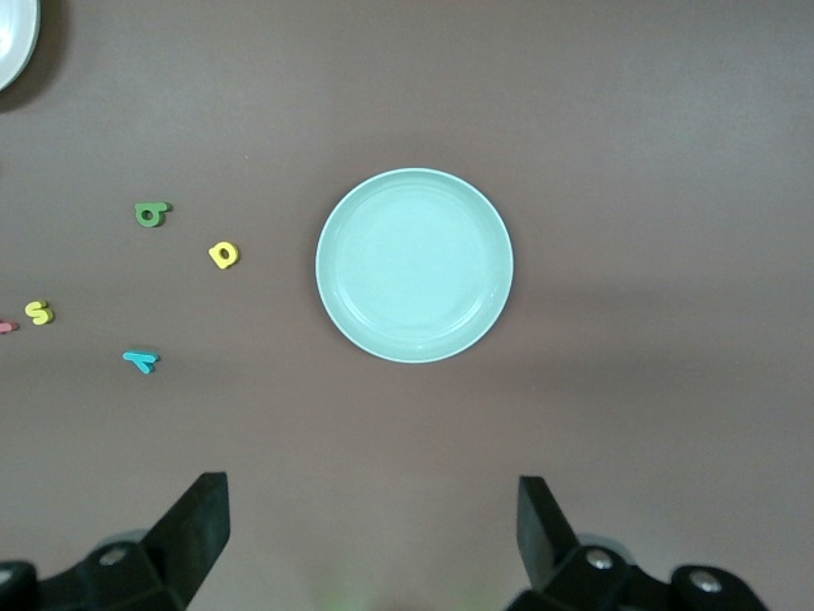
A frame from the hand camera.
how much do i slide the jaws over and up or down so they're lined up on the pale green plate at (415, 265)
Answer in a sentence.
Translate 19 millimetres to the right and 62 millimetres up.

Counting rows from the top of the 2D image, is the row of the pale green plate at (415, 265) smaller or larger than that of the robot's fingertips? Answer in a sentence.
The row number is smaller for the pale green plate at (415, 265).

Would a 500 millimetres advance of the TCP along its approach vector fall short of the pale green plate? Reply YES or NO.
NO.

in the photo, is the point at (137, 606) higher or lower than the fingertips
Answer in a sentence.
In the photo, the point at (137, 606) appears lower than the fingertips.

